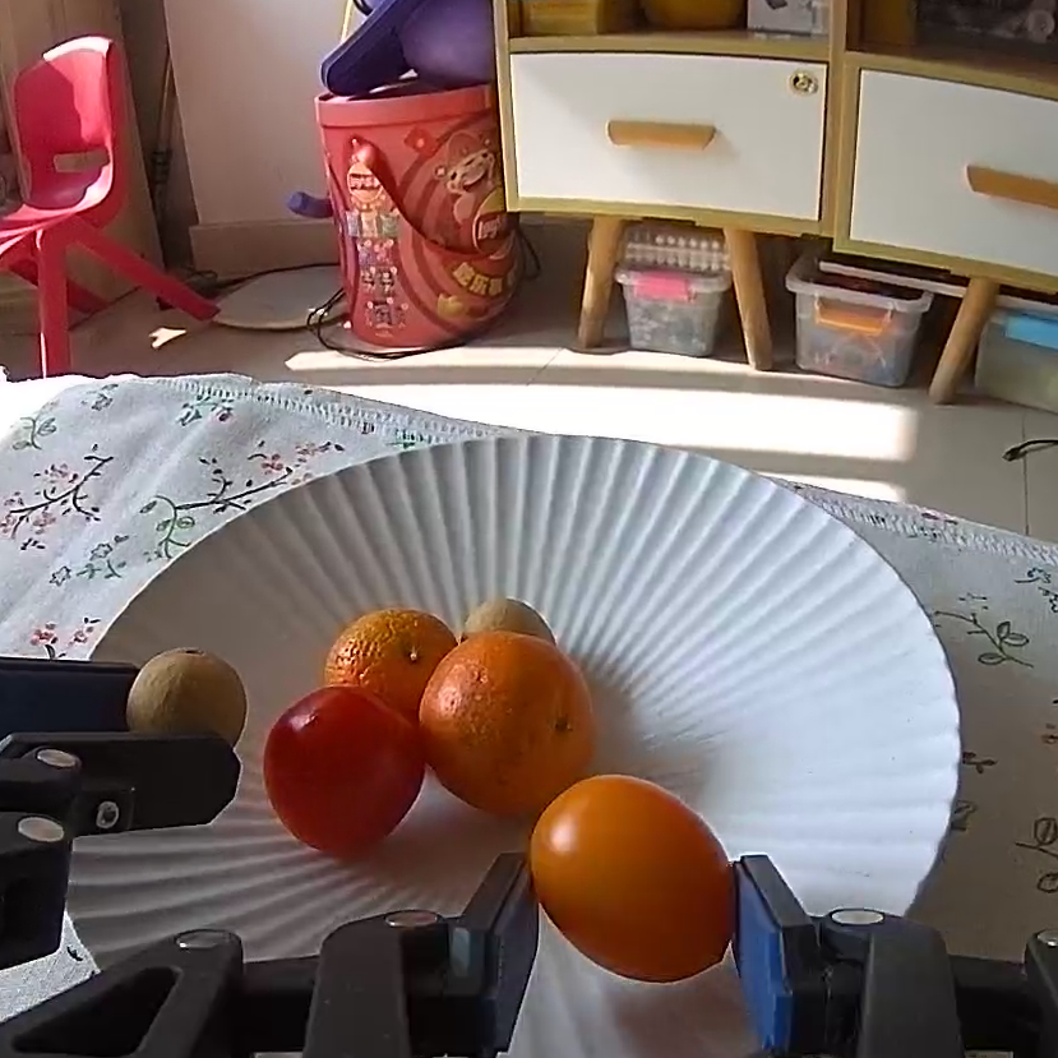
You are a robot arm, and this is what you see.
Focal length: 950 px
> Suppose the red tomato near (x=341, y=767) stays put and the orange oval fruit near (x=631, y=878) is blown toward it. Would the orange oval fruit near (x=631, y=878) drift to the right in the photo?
no
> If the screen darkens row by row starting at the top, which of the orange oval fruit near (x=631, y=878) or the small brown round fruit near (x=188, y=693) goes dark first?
the small brown round fruit
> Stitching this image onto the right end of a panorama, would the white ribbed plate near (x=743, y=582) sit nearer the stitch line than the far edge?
no
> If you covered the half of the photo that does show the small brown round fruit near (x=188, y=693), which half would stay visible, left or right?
right
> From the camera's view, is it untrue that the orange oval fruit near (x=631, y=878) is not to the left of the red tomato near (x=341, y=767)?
no
